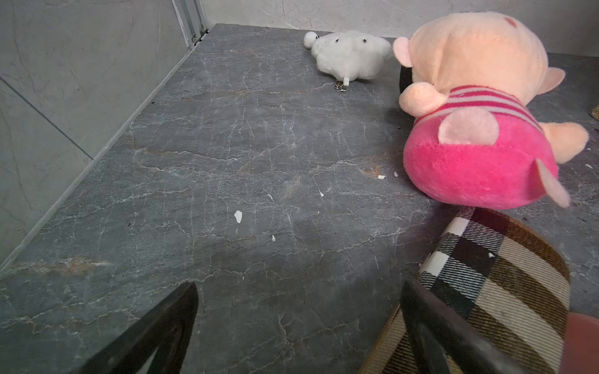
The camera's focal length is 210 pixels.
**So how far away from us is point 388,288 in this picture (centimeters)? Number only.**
14.0

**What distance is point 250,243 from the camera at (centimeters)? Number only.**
16.0

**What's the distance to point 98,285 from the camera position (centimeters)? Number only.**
14.5

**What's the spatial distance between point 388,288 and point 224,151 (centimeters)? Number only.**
18.1

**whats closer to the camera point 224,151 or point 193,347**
point 193,347

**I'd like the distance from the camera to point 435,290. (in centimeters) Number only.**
11.1

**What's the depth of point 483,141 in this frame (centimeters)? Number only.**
12.7

